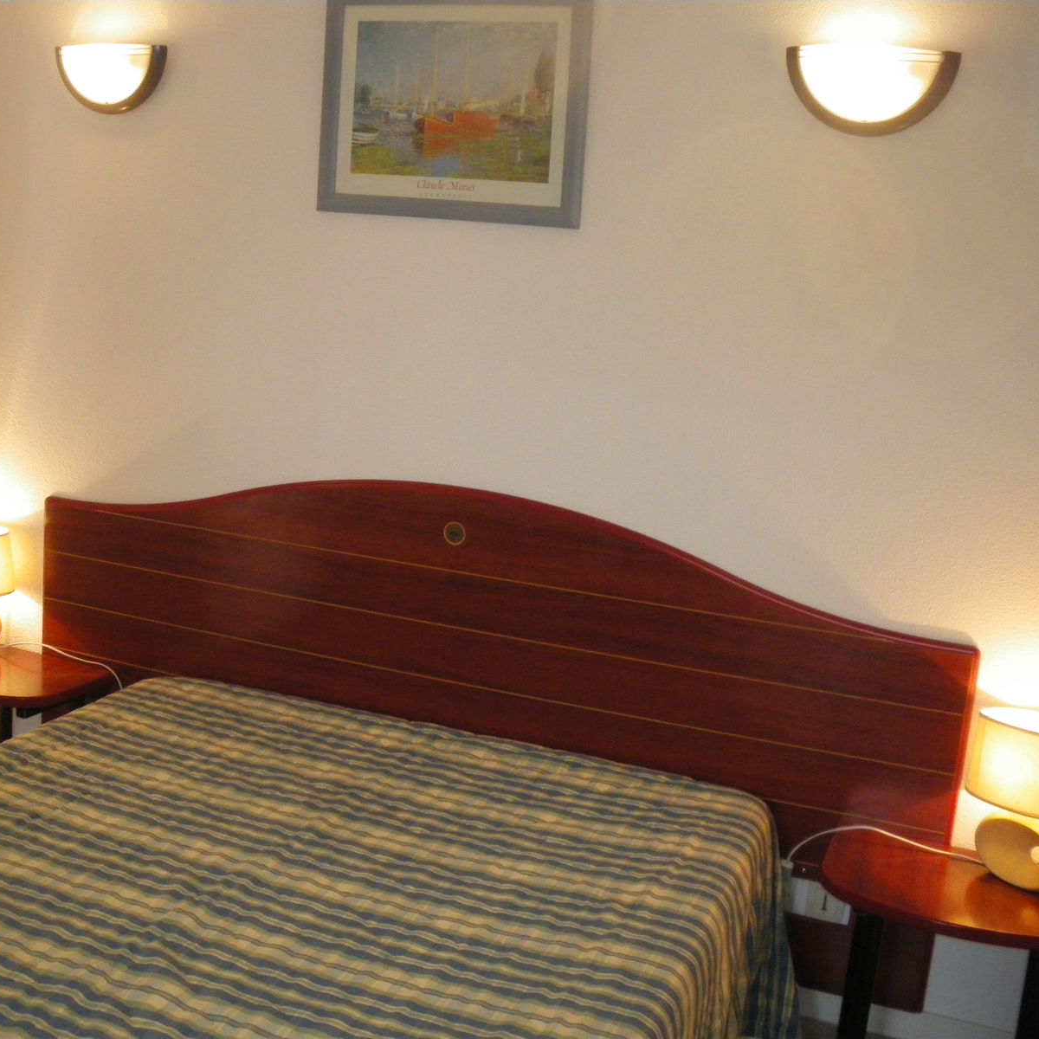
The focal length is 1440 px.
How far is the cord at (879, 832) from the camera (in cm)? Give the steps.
Edge pixels: (781, 863), (980, 859)
True size ~ 38.2 cm
Apparent size = sqrt((980 - 781)**2 + (863 - 859)**2) = 199 px
Depth = focal length * true size / apparent size = 1440 * 38.2 / 199 = 276.4 cm
